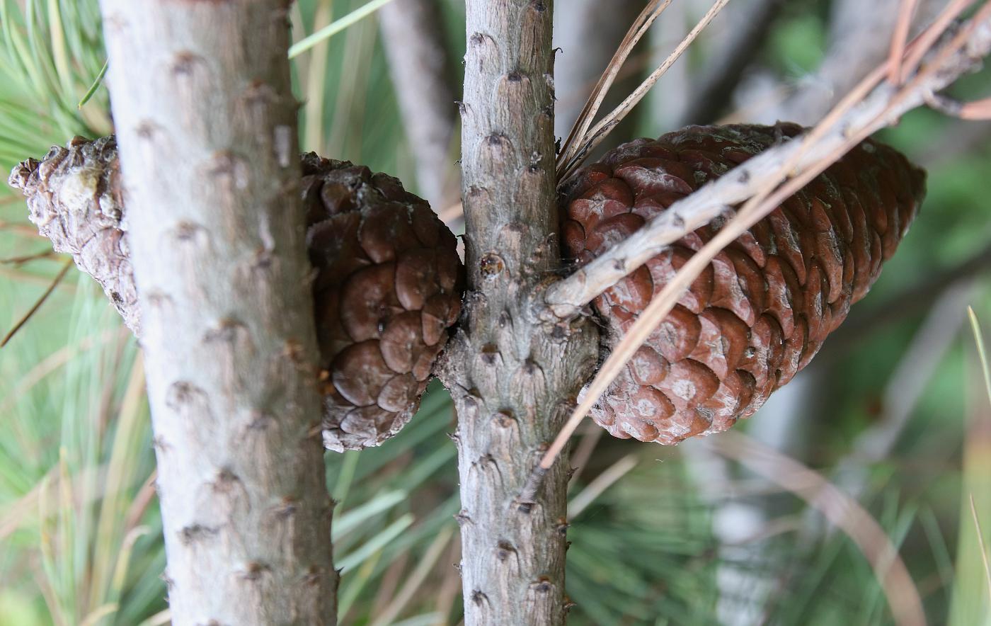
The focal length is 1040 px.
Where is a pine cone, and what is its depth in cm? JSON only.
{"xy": [347, 255], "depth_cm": 22.5}
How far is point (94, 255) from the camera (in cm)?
23.7
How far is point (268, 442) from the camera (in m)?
0.200
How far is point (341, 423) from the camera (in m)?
0.236
